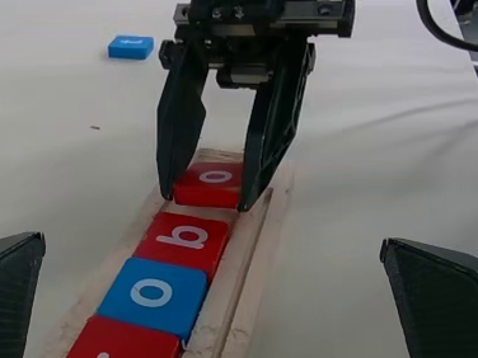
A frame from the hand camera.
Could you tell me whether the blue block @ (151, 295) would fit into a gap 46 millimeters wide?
Yes.
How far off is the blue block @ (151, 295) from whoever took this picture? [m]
Approx. 0.161 meters.
